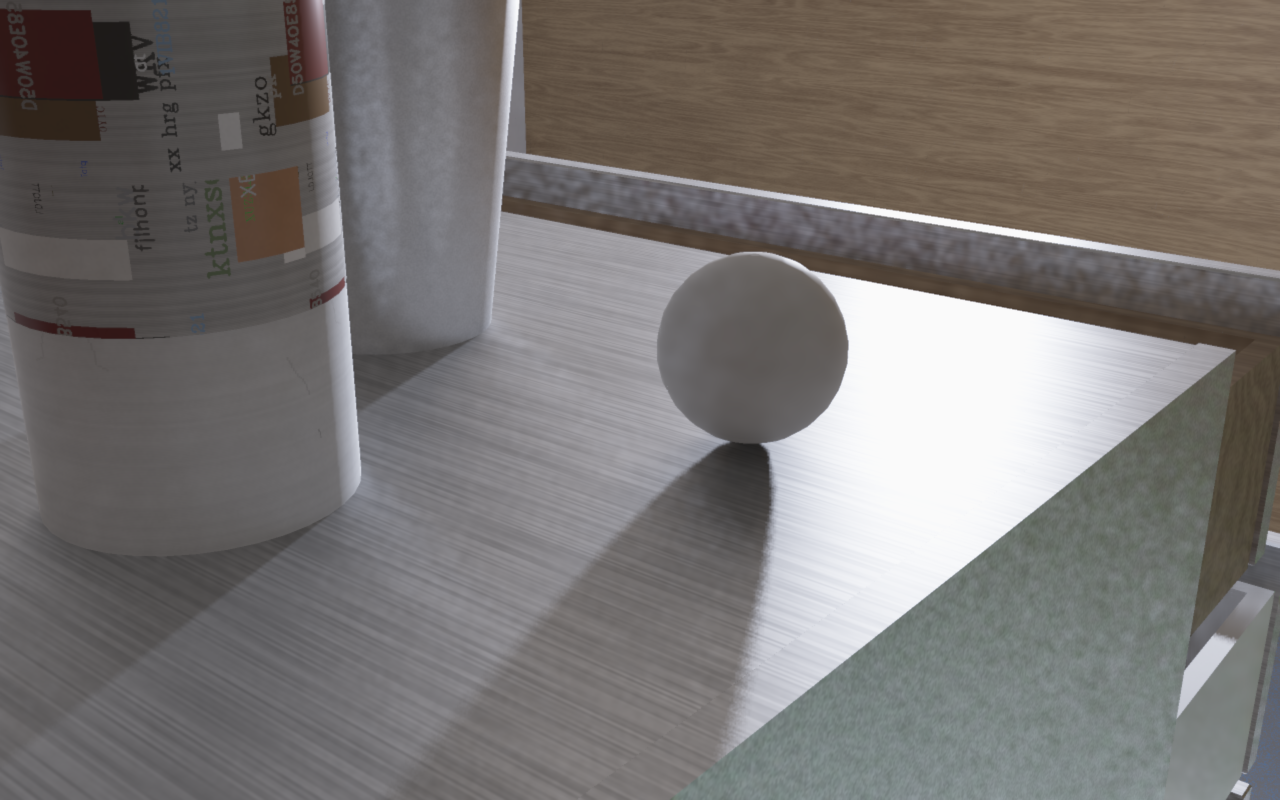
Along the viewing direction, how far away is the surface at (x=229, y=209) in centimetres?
around 22.2 centimeters
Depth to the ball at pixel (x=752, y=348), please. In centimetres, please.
around 26.3 centimeters
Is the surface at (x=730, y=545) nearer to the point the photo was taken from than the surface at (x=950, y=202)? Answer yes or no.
yes
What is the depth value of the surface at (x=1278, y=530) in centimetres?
around 308.7 centimeters
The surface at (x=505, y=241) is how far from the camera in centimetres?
around 45.3 centimeters
